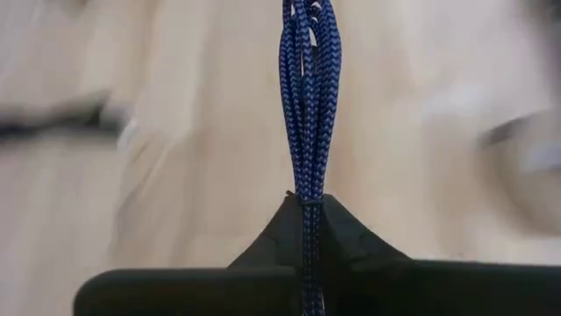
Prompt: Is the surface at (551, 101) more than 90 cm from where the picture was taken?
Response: no

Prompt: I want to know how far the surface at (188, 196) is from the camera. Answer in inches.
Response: Approximately 8.7 in.

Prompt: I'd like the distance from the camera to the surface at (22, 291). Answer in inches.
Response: The depth is 6.9 in.

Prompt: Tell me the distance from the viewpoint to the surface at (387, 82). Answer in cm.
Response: Its depth is about 30.9 cm.

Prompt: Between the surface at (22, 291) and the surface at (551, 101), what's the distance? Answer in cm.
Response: They're about 58.1 cm apart.

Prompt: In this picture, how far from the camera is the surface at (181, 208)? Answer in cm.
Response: Looks like 21.6 cm.

